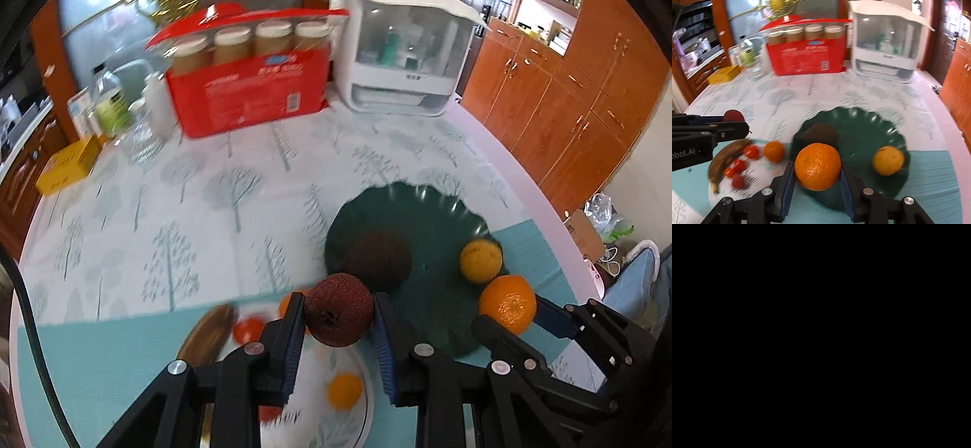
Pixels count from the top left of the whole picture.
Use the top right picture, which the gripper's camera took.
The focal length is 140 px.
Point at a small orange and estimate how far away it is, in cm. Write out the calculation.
Position in the image: (774, 151)
Edges: (768, 160), (781, 142)
Apparent size = sqrt((781 - 768)^2 + (160 - 142)^2) = 22 px
Real size ≈ 4.3 cm
Distance from the camera = focal length * real size / apparent size = 140 * 4.3 / 22 = 27.4 cm
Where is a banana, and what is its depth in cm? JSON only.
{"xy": [724, 156], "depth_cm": 25.7}
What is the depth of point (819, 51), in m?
0.44
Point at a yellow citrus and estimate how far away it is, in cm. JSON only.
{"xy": [888, 159], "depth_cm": 20.6}
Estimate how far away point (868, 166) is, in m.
0.25
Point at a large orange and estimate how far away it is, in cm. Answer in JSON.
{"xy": [817, 166], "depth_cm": 9.6}
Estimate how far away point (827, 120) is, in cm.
32.2
